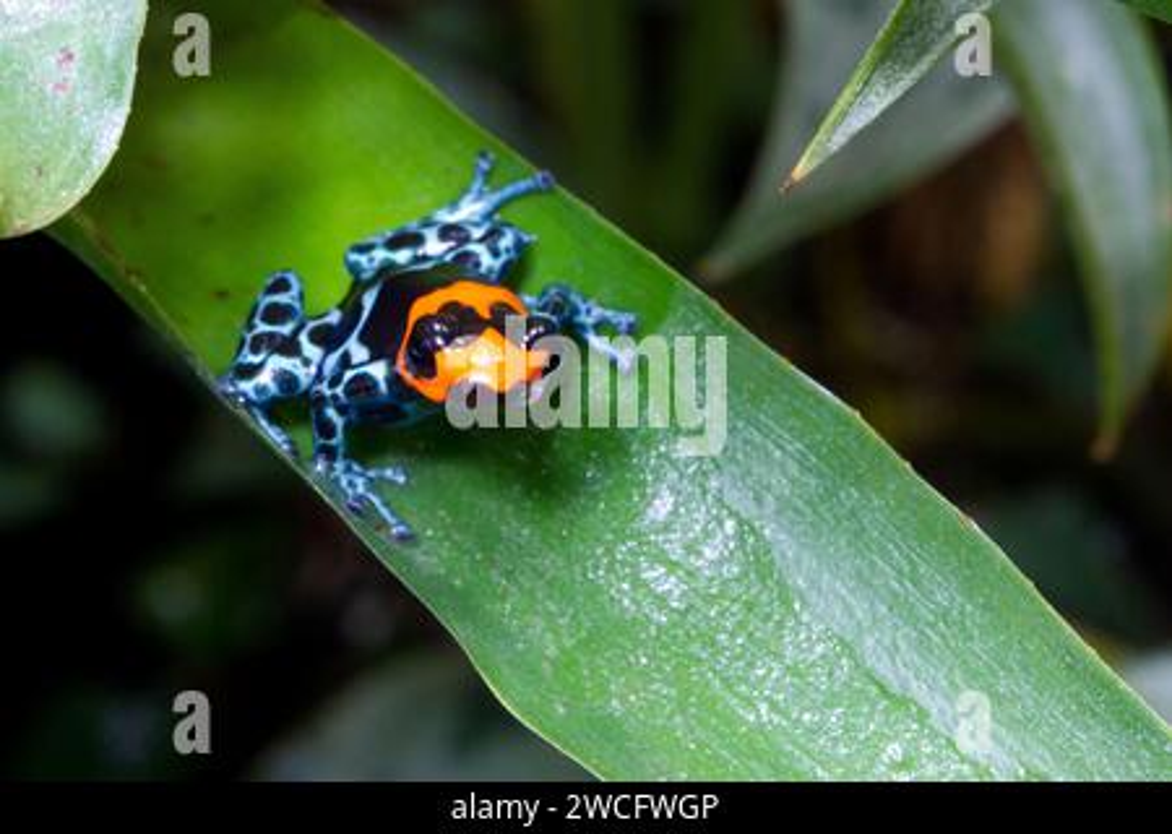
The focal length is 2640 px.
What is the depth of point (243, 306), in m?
0.124
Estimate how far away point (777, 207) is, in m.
0.151
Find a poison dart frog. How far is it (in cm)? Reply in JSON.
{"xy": [407, 332], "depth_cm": 12.7}
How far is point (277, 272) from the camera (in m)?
0.125
